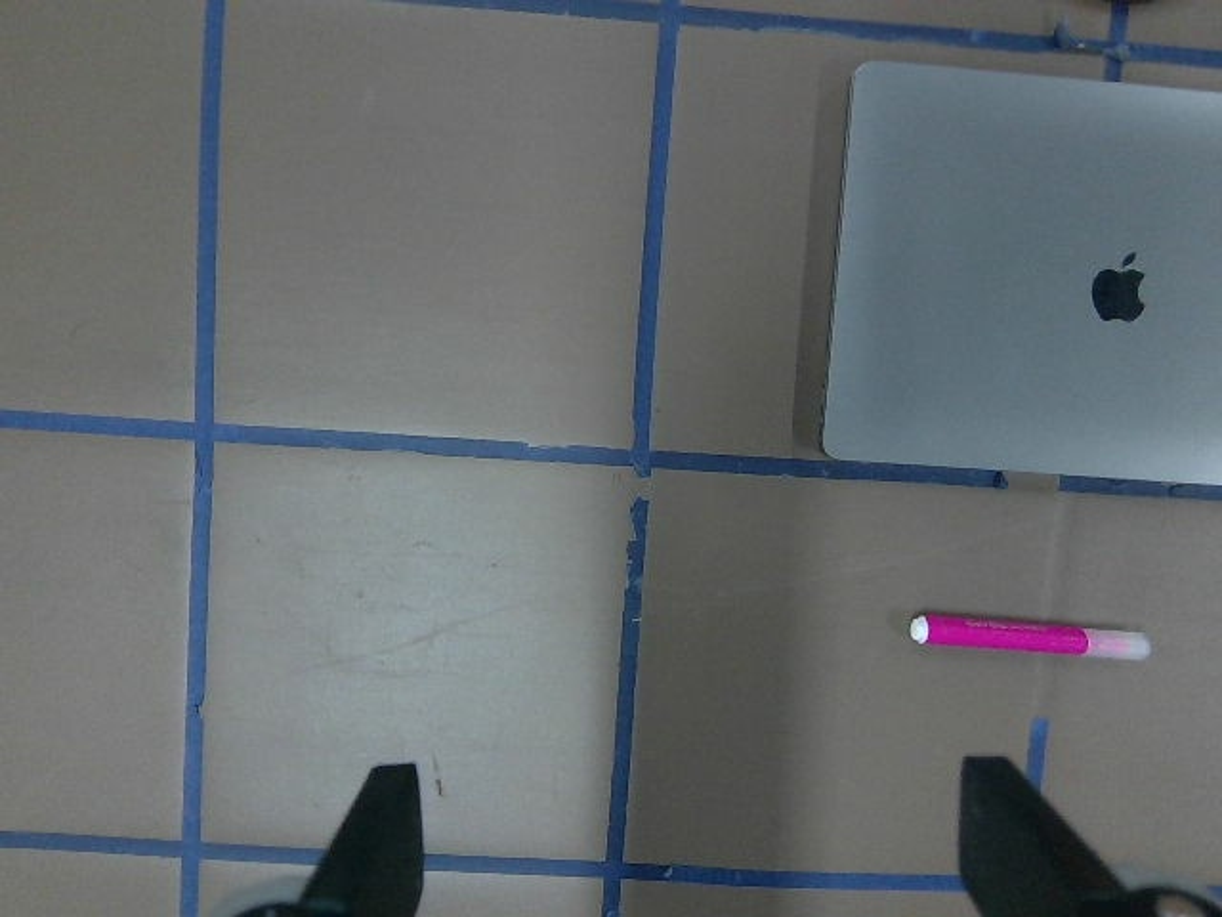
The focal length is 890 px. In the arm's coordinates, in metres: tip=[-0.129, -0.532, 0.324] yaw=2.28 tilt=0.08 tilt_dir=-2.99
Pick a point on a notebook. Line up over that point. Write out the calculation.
Notebook: pixel (1028, 297)
Spot straight below the gripper: (618, 537)
Offset right in the picture ~ 0.225 m
Offset up in the picture ~ 0.129 m
Picture right, in the arm's axes = (cos(yaw), sin(yaw)) = (cos(2.28), sin(2.28)) = (-0.651, 0.759)
Picture up, in the arm's axes = (-sin(yaw), cos(yaw)) = (-0.759, -0.651)
Move = offset right * picture right + offset up * picture up = 0.225 * (-0.651, 0.759) + 0.129 * (-0.759, -0.651) = (-0.244, 0.087) m
Target = tip + move = (-0.129, -0.532) + (-0.244, 0.087) = (-0.373, -0.445) m
Distance to move = sqrt((-0.244)**2 + 0.087**2) = 0.259 m
Lined up already (within 0.02 m)? 0.259 >= 0.02, so no
